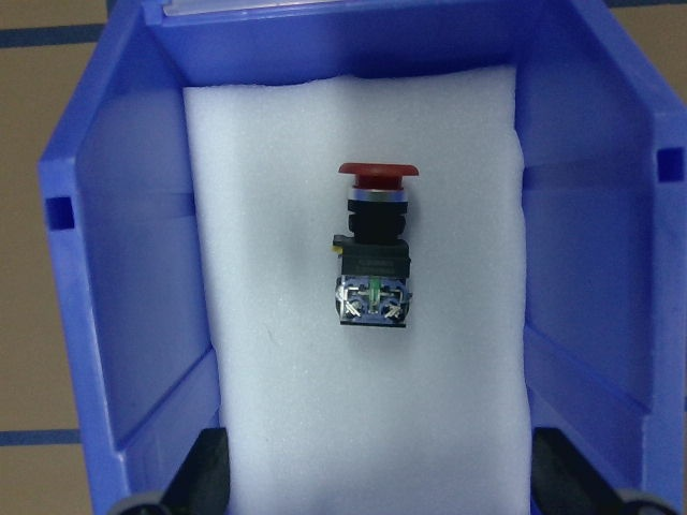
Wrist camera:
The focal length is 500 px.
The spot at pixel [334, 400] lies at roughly 27.4 cm from the camera.
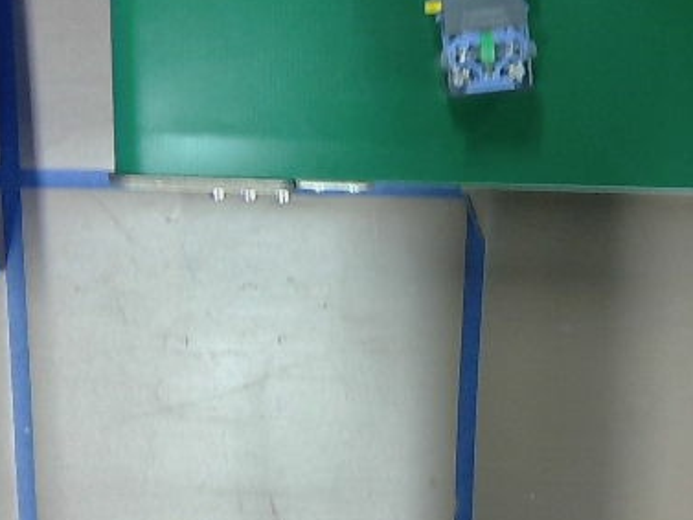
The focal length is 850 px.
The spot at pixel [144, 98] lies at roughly 36.7 cm from the camera.
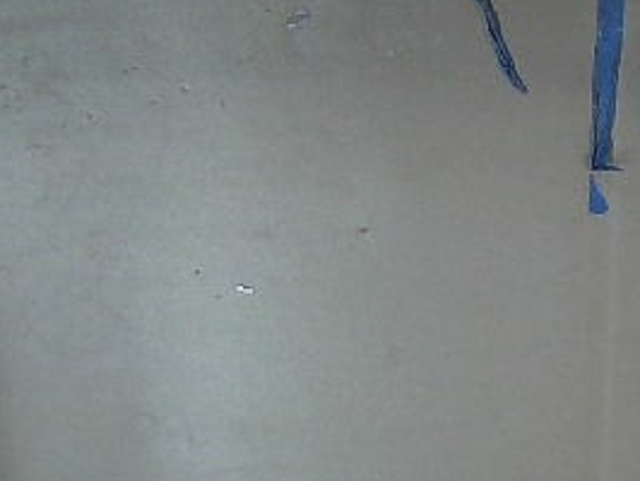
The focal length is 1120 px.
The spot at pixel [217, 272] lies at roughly 45.6 cm from the camera.
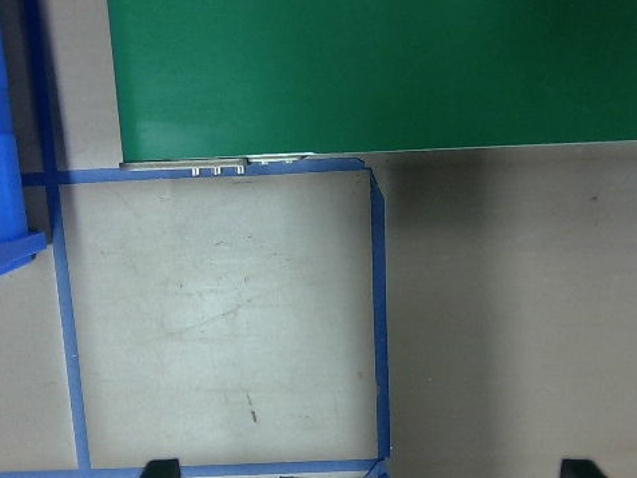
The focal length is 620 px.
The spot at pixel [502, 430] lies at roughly 48.4 cm from the camera.
